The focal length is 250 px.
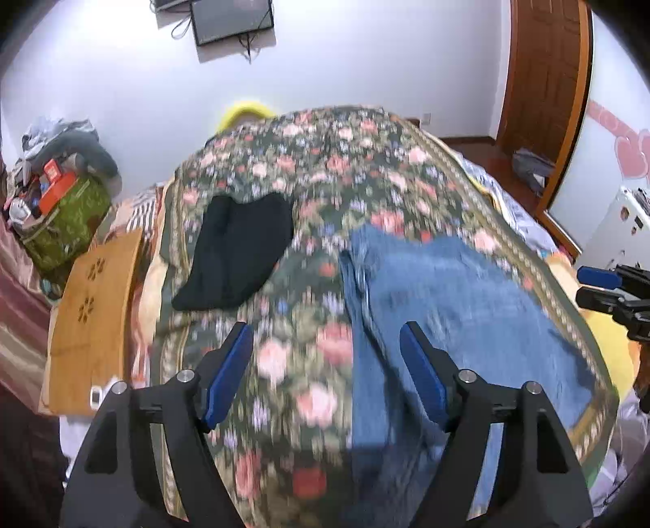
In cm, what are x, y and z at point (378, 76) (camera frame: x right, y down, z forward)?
(32.8, -117.4, 122.9)

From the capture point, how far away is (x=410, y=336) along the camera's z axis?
0.319 ft

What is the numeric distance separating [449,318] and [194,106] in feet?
4.877

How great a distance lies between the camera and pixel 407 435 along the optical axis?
0.464 feet

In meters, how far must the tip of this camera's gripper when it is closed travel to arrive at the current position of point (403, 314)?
0.083

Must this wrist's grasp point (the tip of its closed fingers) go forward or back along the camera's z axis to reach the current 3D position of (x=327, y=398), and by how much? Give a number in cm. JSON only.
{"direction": "forward", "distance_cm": 5.5}

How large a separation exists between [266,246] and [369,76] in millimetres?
1427

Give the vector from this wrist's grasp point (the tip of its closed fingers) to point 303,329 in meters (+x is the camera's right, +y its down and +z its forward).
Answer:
(-0.024, 0.036, 0.126)

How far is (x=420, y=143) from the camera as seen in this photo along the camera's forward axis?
22.00 inches

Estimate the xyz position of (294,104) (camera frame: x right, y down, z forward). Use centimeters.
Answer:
(-18.4, -92.2, 124.3)

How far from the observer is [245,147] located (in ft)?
2.014

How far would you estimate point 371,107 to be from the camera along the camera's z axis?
647 mm

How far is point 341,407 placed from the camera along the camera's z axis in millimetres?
176

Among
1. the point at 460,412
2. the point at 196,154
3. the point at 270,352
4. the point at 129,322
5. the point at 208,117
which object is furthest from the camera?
the point at 208,117

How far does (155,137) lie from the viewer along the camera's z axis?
1.051 metres

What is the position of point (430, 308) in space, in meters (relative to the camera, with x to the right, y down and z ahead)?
(0.082, 0.036, 0.183)

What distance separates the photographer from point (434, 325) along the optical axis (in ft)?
0.567

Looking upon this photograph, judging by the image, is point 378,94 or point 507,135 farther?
point 507,135

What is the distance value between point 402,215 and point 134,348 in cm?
57.7

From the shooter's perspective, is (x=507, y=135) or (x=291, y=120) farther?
(x=507, y=135)

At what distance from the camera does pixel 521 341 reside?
0.515 ft

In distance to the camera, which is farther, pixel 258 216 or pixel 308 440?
pixel 258 216

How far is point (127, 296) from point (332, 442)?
1.705 feet

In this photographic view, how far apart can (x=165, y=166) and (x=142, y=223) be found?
80.5 centimetres

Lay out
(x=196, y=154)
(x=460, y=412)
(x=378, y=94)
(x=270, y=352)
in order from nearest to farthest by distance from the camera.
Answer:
(x=460, y=412) → (x=270, y=352) → (x=196, y=154) → (x=378, y=94)

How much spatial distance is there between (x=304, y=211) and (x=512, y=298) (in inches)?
13.49

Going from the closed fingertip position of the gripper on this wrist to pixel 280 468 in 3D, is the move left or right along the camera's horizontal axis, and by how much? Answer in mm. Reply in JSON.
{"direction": "left", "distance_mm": 36}
